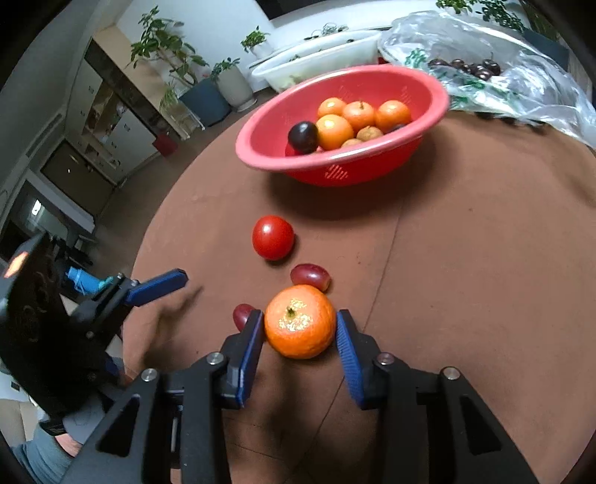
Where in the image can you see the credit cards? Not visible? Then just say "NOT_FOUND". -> NOT_FOUND
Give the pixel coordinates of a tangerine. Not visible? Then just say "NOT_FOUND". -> <300, 321>
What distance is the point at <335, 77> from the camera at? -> 201 mm
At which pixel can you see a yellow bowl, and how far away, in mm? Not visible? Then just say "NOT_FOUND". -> NOT_FOUND
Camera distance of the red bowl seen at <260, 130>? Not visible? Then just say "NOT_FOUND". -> 202 mm
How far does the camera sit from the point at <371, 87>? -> 190 mm
